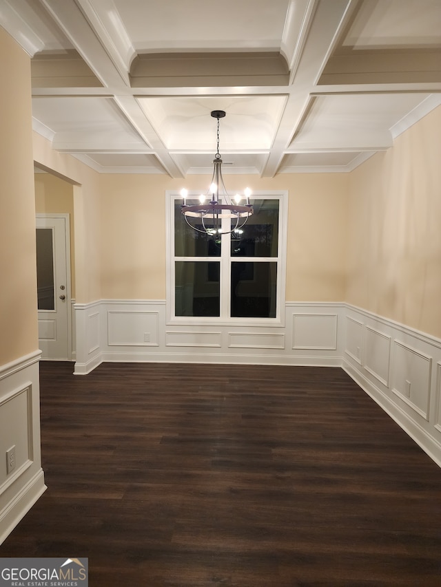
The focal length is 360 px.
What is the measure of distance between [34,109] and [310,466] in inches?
145

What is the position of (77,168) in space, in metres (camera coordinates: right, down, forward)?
(-1.77, -1.55, 4.42)

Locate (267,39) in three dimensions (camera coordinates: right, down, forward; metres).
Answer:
(0.28, -1.55, 2.18)

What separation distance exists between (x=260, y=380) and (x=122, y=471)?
7.56ft

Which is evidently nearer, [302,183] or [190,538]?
[190,538]

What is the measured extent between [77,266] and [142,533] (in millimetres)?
3472

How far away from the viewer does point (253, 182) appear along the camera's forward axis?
5102mm

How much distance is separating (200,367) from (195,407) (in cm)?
140

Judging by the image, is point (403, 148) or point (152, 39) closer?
point (152, 39)

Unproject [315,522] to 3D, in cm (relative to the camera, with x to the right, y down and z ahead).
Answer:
(56, 135, 210)

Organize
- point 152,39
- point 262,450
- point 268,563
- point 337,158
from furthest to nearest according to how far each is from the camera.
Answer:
point 337,158 > point 262,450 > point 152,39 > point 268,563

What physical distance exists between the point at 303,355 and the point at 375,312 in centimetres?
146

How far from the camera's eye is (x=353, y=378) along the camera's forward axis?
4672 millimetres

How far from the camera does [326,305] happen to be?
5.14 metres

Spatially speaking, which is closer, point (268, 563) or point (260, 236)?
point (268, 563)

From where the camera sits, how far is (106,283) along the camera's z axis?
5.29m

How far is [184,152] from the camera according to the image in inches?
155

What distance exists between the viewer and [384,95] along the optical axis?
282cm

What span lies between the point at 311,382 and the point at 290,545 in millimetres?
2665

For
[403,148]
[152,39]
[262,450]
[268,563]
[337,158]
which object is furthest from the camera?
[337,158]

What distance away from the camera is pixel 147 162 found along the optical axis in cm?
475

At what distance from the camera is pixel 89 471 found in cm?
259

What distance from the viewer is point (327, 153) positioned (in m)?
4.36
